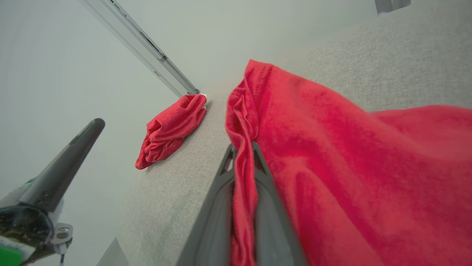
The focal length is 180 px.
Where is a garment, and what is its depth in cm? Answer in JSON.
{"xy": [177, 120], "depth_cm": 35.9}
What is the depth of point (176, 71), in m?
1.132
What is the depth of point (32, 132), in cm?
71.8
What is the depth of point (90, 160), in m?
0.850
